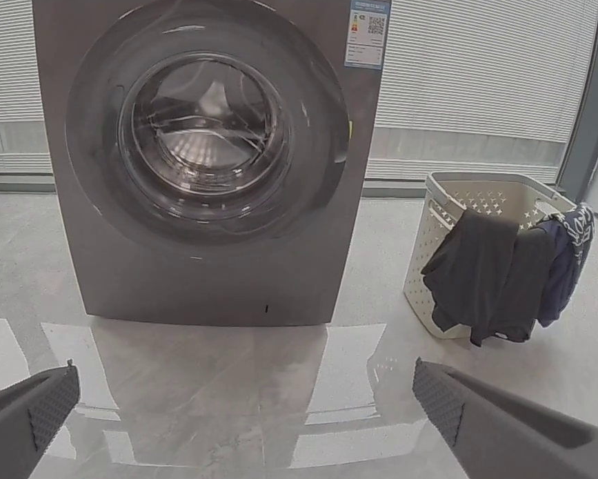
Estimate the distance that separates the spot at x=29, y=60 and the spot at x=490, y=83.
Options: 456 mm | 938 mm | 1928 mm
1928 mm
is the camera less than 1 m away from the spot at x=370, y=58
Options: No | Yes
Yes
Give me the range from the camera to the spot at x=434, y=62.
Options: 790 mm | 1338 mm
1338 mm
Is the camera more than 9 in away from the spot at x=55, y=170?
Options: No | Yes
Yes
